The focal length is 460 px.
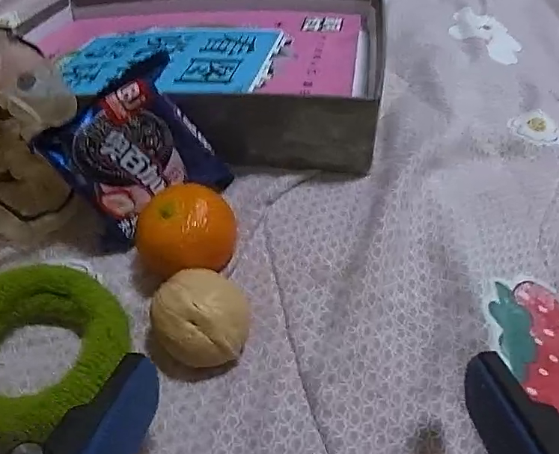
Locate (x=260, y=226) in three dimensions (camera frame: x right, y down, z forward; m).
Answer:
(-0.008, 0.000, 0.193)

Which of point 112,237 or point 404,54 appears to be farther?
point 404,54

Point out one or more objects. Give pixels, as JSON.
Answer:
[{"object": "ring", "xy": [32, 354]}]

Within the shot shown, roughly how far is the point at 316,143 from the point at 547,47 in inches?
10.76

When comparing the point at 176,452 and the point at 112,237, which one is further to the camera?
the point at 112,237

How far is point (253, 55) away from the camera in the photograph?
0.298 m

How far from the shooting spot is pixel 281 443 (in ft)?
0.426

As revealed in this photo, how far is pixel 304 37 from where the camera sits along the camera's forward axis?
0.321 m

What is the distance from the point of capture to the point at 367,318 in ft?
0.513

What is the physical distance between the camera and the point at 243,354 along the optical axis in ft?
0.506

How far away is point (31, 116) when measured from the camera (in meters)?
0.180

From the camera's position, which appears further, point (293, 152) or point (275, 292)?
point (293, 152)

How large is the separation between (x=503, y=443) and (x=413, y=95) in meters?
0.216

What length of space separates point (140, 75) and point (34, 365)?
12.1 centimetres

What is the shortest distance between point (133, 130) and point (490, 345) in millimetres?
155

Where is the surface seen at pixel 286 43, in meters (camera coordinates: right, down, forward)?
(0.004, -0.133, 0.314)

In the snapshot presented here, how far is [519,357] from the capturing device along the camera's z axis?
13.6cm

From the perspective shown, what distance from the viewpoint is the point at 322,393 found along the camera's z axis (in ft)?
0.459
